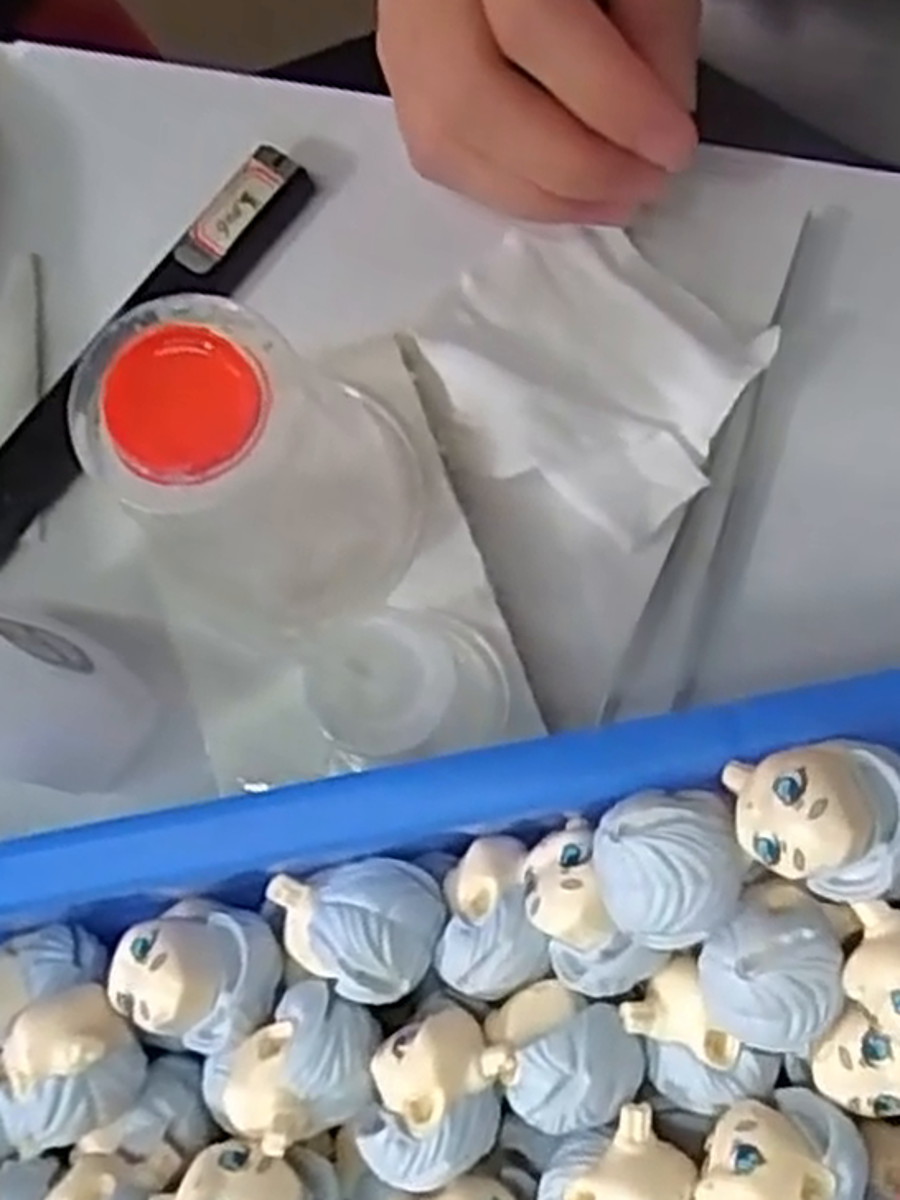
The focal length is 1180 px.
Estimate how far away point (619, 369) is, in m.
0.26
